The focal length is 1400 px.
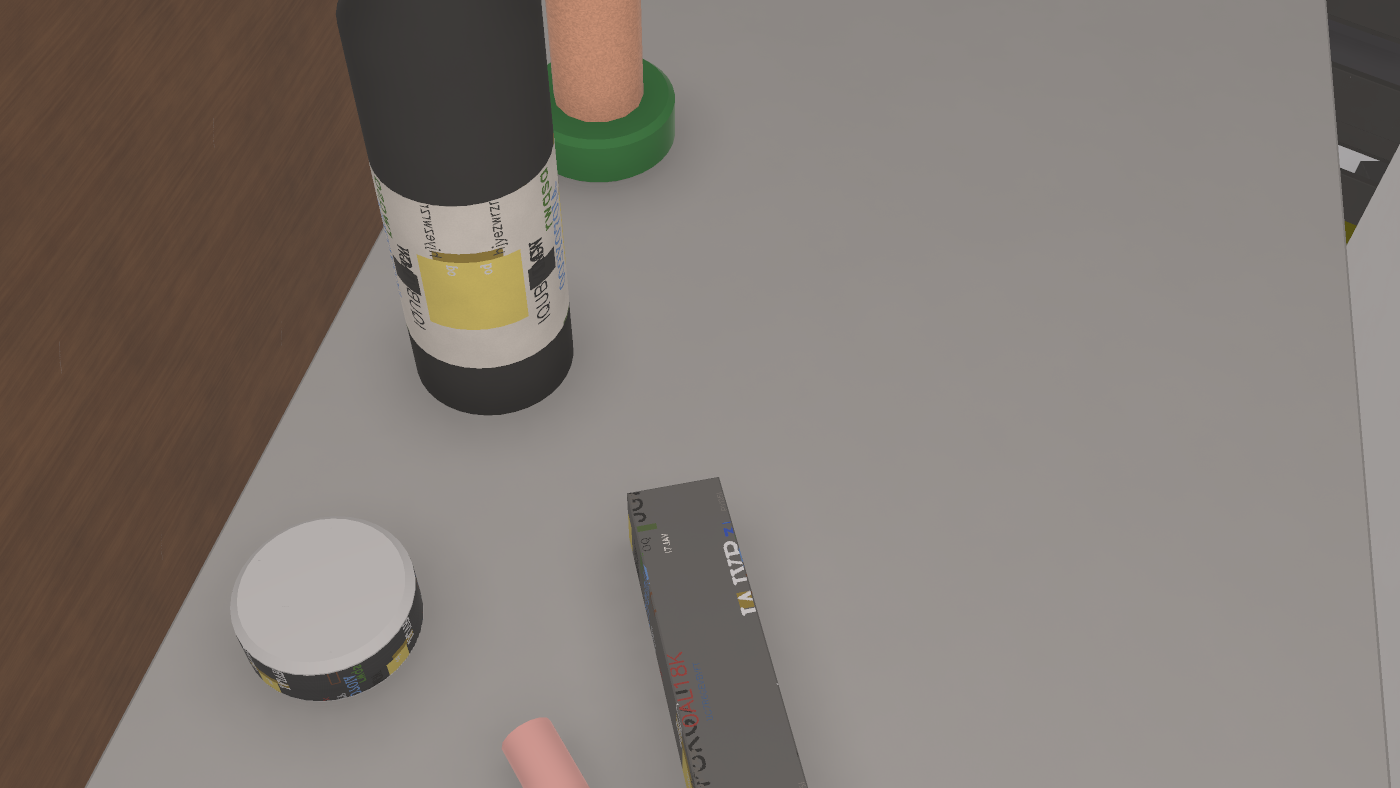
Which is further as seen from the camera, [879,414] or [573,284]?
[573,284]

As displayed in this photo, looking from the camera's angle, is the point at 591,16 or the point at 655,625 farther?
the point at 591,16

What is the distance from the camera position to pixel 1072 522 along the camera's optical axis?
718mm

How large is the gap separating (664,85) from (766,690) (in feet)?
1.389

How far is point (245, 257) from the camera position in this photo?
124.3cm

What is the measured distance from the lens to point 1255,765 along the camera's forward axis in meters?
0.636

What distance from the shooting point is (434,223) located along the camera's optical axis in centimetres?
64.6

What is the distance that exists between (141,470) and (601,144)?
533mm

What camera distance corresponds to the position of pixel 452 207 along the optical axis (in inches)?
25.07

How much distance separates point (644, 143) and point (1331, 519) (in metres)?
0.442

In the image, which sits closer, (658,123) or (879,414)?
(879,414)

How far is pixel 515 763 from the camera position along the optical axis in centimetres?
61.2

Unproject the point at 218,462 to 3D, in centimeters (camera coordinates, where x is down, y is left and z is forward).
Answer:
(6.2, 43.6, 126.4)

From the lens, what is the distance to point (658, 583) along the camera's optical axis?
2.114ft

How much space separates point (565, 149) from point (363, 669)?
357 mm

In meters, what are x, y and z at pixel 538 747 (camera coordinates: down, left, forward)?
(0.154, 0.071, 0.610)

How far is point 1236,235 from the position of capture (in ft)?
2.788

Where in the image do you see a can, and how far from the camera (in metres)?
(327, 608), 0.642 metres
